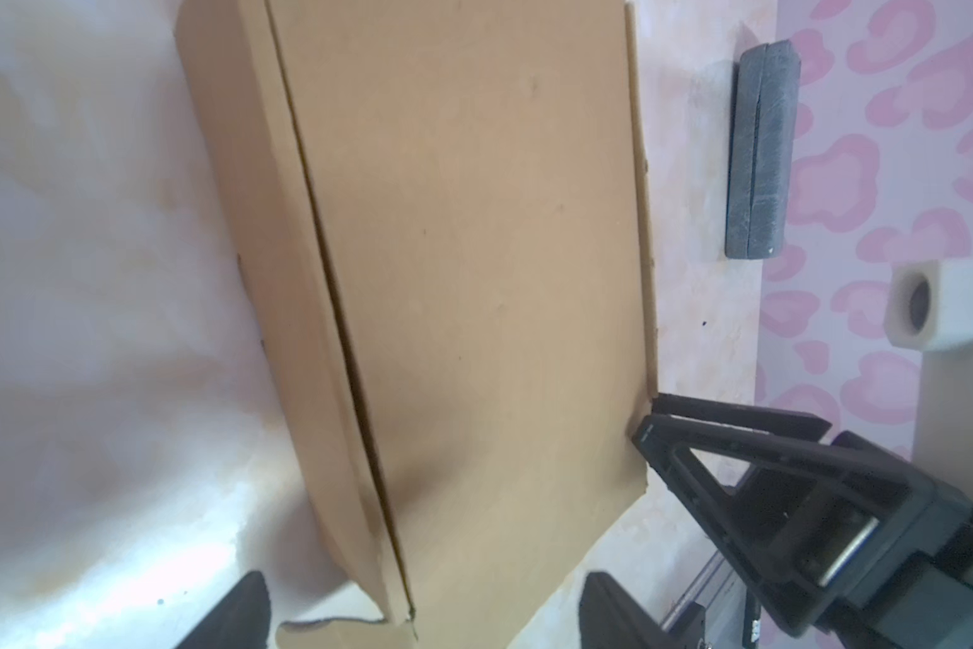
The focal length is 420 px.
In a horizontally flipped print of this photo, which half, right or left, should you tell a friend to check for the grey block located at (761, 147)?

left

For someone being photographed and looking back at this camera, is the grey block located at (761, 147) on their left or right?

left

